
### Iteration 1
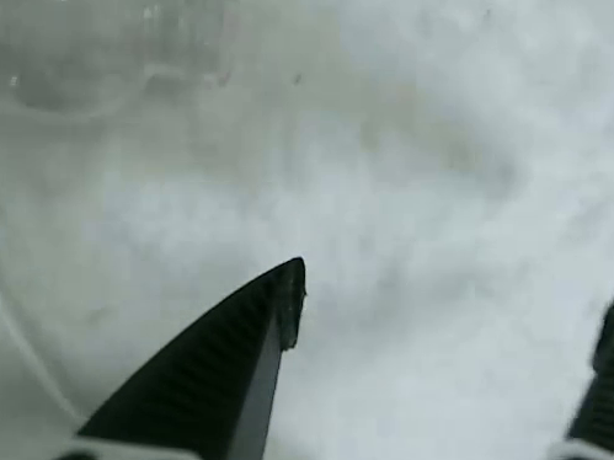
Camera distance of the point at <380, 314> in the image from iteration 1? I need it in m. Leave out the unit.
0.163

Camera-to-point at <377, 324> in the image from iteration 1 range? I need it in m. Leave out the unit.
0.165


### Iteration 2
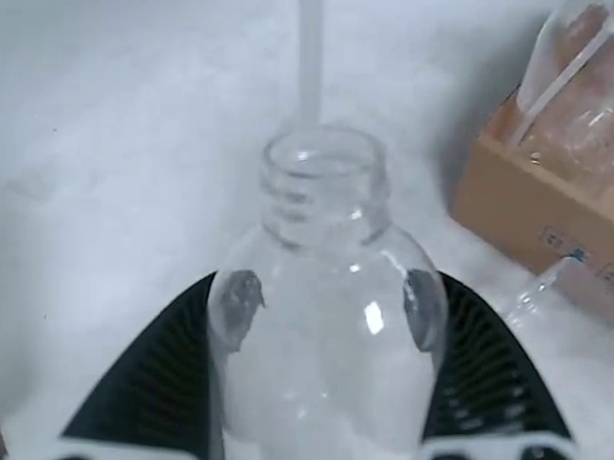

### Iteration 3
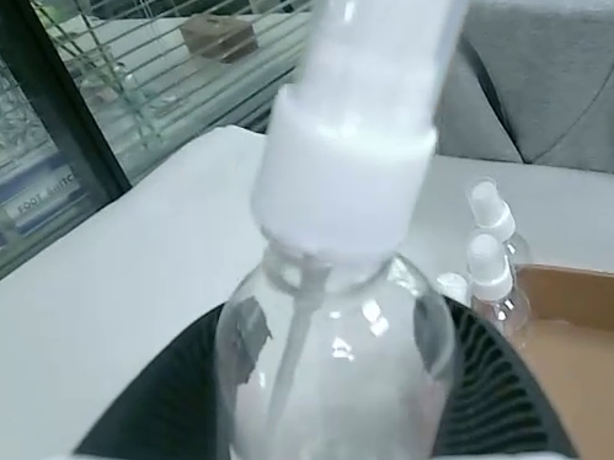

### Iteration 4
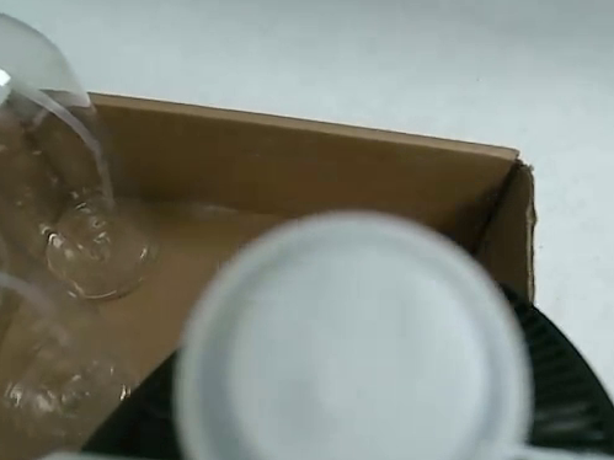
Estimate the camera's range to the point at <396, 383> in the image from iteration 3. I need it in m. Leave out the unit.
0.098

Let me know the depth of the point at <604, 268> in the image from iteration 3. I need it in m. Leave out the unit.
0.433

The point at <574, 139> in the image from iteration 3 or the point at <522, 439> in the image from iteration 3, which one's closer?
point at <522, 439> in the image from iteration 3

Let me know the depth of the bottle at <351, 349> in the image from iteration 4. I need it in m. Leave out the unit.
0.098

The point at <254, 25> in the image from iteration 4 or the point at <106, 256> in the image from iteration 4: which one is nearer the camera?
point at <106, 256> in the image from iteration 4

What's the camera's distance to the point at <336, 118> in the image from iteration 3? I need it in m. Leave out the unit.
0.075

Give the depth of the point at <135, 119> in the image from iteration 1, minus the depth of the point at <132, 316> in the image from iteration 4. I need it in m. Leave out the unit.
-0.050

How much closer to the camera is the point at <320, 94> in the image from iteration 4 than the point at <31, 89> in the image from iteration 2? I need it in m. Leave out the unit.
0.078

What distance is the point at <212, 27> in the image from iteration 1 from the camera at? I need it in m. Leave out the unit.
0.133

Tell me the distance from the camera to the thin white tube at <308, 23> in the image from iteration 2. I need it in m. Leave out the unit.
0.349

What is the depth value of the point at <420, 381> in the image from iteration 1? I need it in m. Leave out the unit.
0.174

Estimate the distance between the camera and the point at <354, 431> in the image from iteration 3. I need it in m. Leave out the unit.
0.098

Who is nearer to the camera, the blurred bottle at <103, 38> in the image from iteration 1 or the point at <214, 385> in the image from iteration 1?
point at <214, 385> in the image from iteration 1

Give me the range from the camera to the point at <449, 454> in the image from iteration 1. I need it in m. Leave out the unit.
0.187

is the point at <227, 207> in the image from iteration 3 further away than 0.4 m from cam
yep

